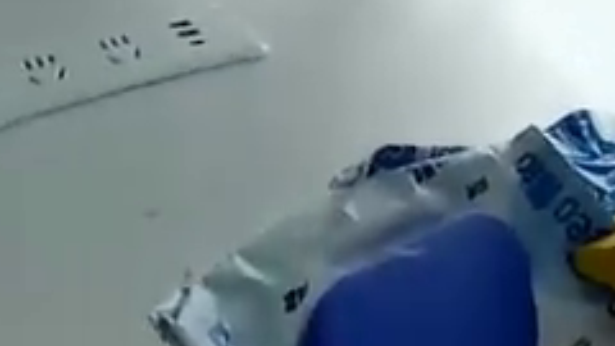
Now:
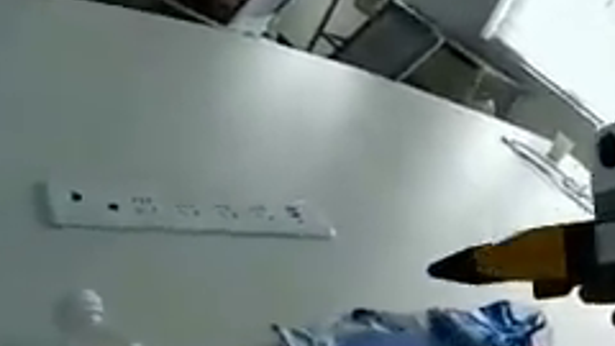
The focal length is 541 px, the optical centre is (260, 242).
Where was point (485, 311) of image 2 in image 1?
[558, 133]
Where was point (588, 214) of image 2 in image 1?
out of view
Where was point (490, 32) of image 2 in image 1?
out of view
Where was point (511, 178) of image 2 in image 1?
out of view
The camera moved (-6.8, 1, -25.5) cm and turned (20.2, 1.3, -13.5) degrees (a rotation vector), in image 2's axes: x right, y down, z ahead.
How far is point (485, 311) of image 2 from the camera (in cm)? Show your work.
Same point in image 1: (558, 133)
Lens distortion: too large to triangulate
Estimated depth ≈ 57.0 cm
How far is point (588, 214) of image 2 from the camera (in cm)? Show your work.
Same point in image 1: out of view, so can't triangulate
Estimated depth ≈ 125.3 cm
